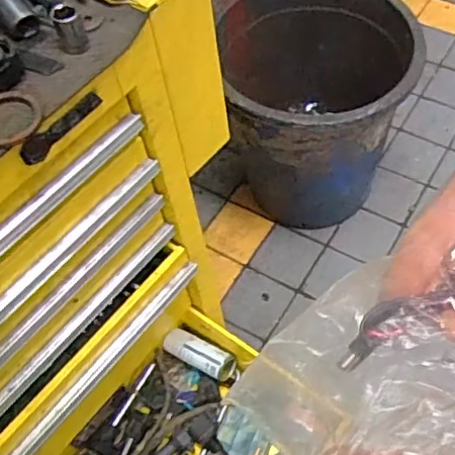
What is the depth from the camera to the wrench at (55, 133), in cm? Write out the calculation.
Edge pixels: (23, 161), (94, 92)
True span parallel to the image plane ≈ 9.7 cm
Span in pixels = √((94 - 23)² + (161 - 92)²) = 99 px
Focal length ≈ 610 px
Distance from the camera = focal length · true span / span in pixels = 610 · 9.7 / 99 = 59.8 cm
